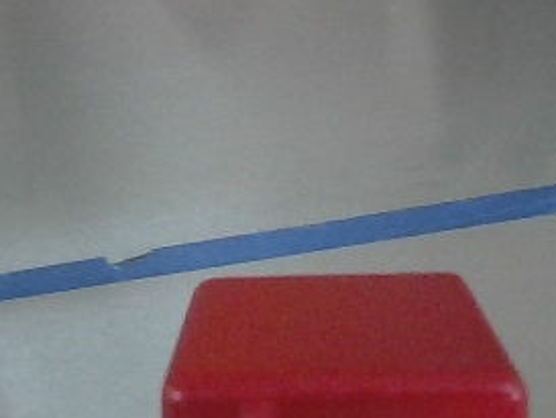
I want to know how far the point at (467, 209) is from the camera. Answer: 0.314 metres
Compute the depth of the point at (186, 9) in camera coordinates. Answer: 0.295 metres
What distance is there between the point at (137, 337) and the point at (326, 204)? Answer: 0.081 metres
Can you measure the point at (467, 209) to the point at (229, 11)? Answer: 0.101 metres
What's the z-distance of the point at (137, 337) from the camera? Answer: 0.330 metres
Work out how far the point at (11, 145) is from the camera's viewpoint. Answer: 0.309 metres
